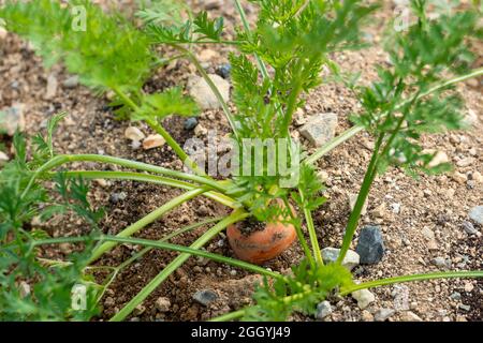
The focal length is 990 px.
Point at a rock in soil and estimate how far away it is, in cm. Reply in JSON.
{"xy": [206, 91], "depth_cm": 63.7}
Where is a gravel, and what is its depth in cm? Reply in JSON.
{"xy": [335, 254], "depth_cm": 55.1}
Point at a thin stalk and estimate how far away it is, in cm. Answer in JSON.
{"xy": [165, 248], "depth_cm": 50.2}
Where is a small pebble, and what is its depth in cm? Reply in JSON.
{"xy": [370, 244], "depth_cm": 55.5}
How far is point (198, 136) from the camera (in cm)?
62.3
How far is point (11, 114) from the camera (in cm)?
67.7
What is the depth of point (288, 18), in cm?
52.4
